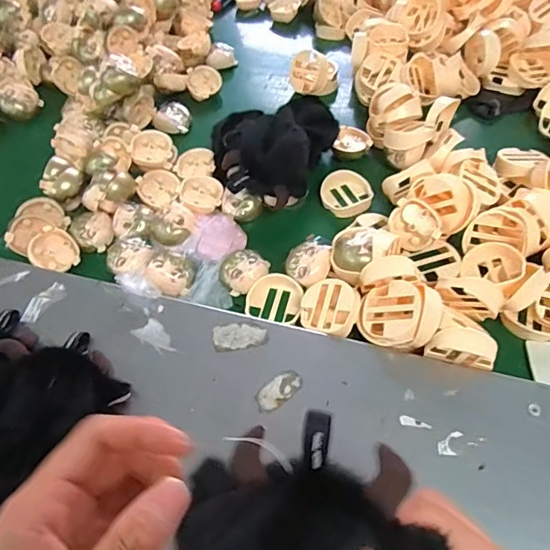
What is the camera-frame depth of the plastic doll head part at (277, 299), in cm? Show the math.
Edge pixels: (247, 292), (301, 303)
True span parallel to the image plane ≈ 5.4 cm
Span in pixels = √((301 - 247)² + (303 - 292)²) = 55 px
Focal length ≈ 460 px
Distance from the camera = focal length · true span / span in pixels = 460 · 5.4 / 55 = 45.2 cm
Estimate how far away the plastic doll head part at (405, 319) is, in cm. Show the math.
Edge pixels: (359, 315), (442, 315)
True span parallel to the image plane ≈ 7.2 cm
Span in pixels = 442 - 359 = 83 px
Distance from the camera = focal length · true span / span in pixels = 460 · 7.2 / 83 = 39.9 cm
